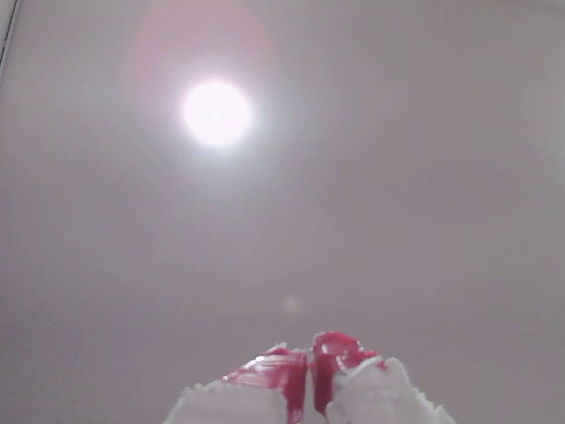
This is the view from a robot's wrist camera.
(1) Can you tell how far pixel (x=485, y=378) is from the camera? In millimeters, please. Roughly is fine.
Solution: Around 1048 mm
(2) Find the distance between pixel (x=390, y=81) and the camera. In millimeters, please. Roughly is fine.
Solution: Around 1139 mm
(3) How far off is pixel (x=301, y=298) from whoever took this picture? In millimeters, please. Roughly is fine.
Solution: Around 1049 mm
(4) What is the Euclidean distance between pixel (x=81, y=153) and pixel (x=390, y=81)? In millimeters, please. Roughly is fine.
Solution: Around 542 mm
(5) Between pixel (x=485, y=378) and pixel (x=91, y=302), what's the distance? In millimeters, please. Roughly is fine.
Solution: Around 659 mm
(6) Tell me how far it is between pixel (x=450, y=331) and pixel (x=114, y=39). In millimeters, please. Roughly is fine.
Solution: Around 761 mm
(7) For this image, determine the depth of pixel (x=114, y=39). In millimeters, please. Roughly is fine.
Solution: Around 1117 mm
